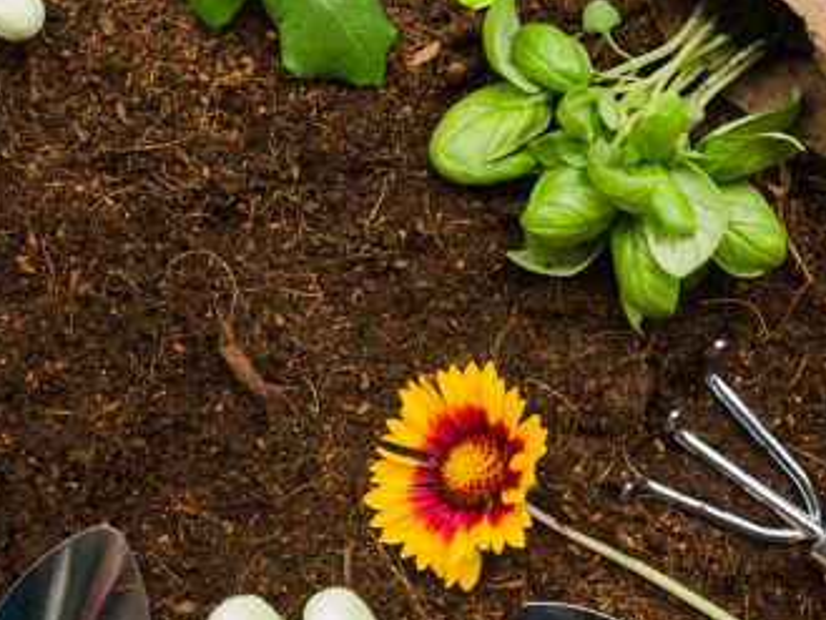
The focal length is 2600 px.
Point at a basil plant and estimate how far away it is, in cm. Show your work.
Position in the image: (623, 154)
Opposite edges: (478, 89), (784, 229)
Span in pixels = √((784 − 478)² + (229 − 89)²) = 337 px
True span ≈ 9.1 cm
Distance from the camera = focal length × true span ÷ span in pixels = 2600 × 9.1 ÷ 337 = 70.2 cm
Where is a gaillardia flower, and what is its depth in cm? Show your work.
Position in the image: (455, 473)
Opposite edges: (435, 573), (485, 365)
Span in pixels = √((485 − 435)² + (573 − 365)²) = 214 px
True span ≈ 5.9 cm
Distance from the camera = focal length × true span ÷ span in pixels = 2600 × 5.9 ÷ 214 = 71.7 cm
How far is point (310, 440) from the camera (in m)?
0.728
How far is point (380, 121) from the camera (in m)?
0.733
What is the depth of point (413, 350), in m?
0.730
